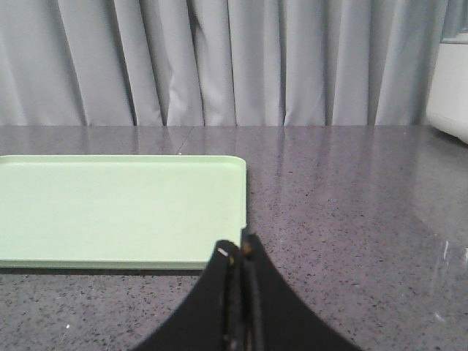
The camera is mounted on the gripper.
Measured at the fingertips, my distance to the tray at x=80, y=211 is 309 millimeters.
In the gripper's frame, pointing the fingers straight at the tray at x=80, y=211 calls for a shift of 163 millimeters to the left and 106 millimeters down.
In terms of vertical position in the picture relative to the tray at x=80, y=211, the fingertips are further down.
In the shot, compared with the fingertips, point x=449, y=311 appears lower.
